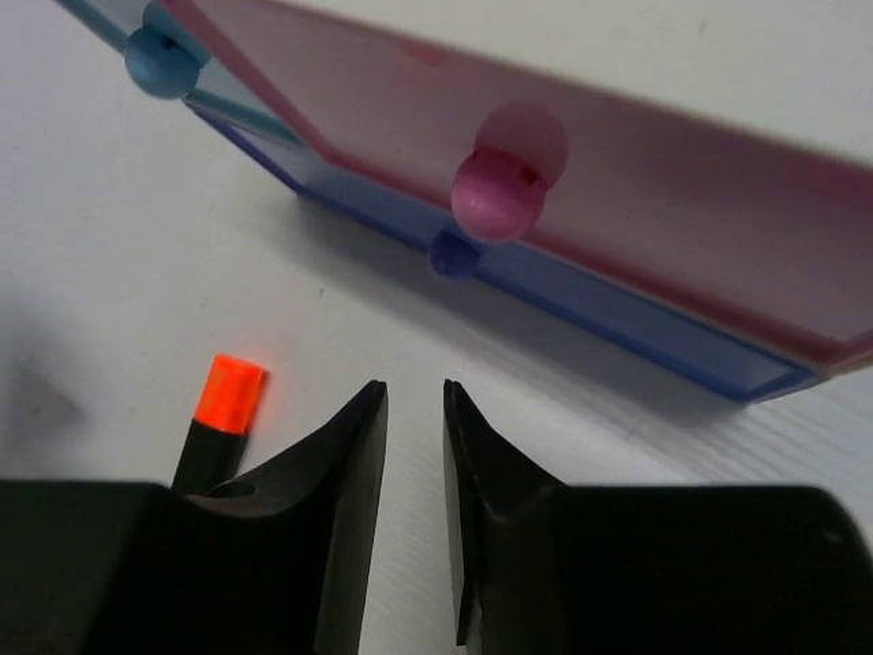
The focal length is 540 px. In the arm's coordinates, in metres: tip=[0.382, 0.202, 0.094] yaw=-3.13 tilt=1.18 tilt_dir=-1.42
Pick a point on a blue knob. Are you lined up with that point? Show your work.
Blue knob: at (160, 66)
Going straight down, the gripper lands at: (479, 425)
Gap right in the picture ≈ -0.059 m
Gap up in the picture ≈ 0.086 m
Picture right, in the arm's axes = (cos(yaw), sin(yaw)) = (cos(-3.13), sin(-3.13)) = (-1.000, -0.012)
Picture up, in the arm's axes = (-sin(yaw), cos(yaw)) = (0.012, -1.000)
Move = gap right × picture right + gap up × picture up = -0.059 × (-1.000, -0.012) + 0.086 × (0.012, -1.000) = (0.060, -0.085) m
Goal = tip + move = (0.382, 0.202) + (0.060, -0.085) = (0.442, 0.117) m
Length of the move = √(0.060² + (-0.085)²) = 0.104 m
Lined up (within 0.02 m)? 0.104 ≥ 0.02, so no
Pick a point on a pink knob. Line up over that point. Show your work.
Pink knob: at (499, 193)
Going straight down, the gripper lands at: (479, 425)
Gap right in the picture ≈ 0.035 m
Gap up in the picture ≈ 0.029 m
Picture right, in the arm's axes = (cos(yaw), sin(yaw)) = (cos(-3.13), sin(-3.13)) = (-1.000, -0.012)
Picture up, in the arm's axes = (-sin(yaw), cos(yaw)) = (0.012, -1.000)
Move = gap right × picture right + gap up × picture up = 0.035 × (-1.000, -0.012) + 0.029 × (0.012, -1.000) = (-0.035, -0.029) m
Goal = tip + move = (0.382, 0.202) + (-0.035, -0.029) = (0.347, 0.173) m
Length of the move = √((-0.035)² + (-0.029)²) = 0.045 m
Lined up before moving (within 0.02 m)? 0.045 ≥ 0.02, so no
